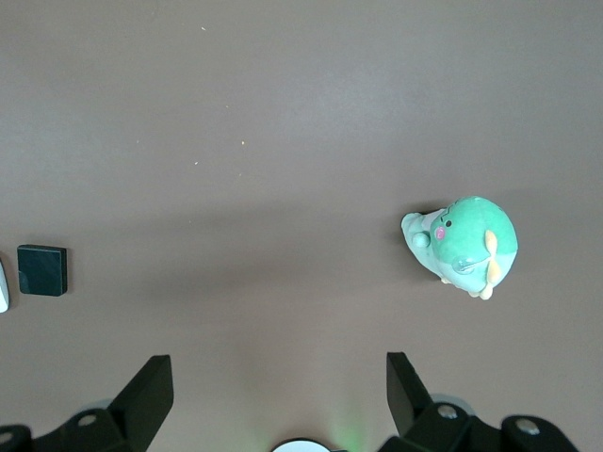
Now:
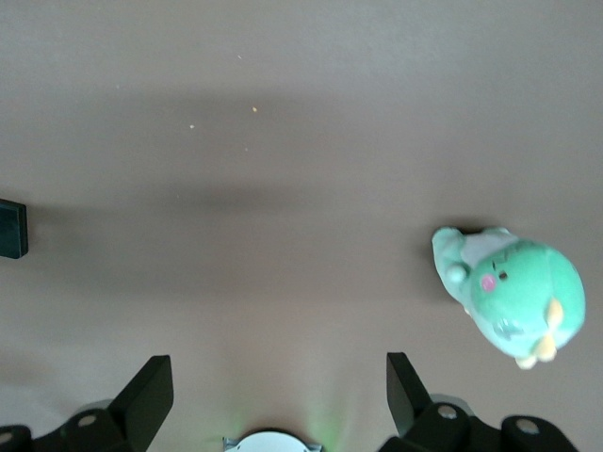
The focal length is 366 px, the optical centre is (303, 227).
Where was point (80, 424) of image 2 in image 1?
on the gripper
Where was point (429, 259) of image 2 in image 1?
[402, 243]
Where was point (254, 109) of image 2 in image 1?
[242, 143]
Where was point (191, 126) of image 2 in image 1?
[195, 163]
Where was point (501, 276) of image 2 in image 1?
[447, 224]
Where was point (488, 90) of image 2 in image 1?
[414, 101]
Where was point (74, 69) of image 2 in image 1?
[104, 134]
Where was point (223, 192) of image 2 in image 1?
[225, 212]
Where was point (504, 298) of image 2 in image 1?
[453, 239]
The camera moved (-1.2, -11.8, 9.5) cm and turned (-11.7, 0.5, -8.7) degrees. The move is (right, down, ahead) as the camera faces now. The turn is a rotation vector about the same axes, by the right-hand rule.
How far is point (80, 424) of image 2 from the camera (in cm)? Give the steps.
Same point in image 1: it moves with the camera, so can't triangulate
Depth ≈ 10.1 cm
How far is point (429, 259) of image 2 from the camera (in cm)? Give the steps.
Same point in image 1: (402, 243)
Lens distortion: small
With the camera's turn undone = (402, 243) rotated by (11.7, -0.5, 8.7) degrees = (401, 183)
Disparity in y = 183 − 259 = -76 px
Pixels from centre = 183 − 227 = -44 px
Depth = (focal length × move down − pixels from centre × move ahead) ÷ disparity = (366 × (-11.8) − (-44) × 9.5) ÷ (-76) = (-4318.8 − (-418)) ÷ (-76) = -3900.8 ÷ (-76) = 51.3 cm
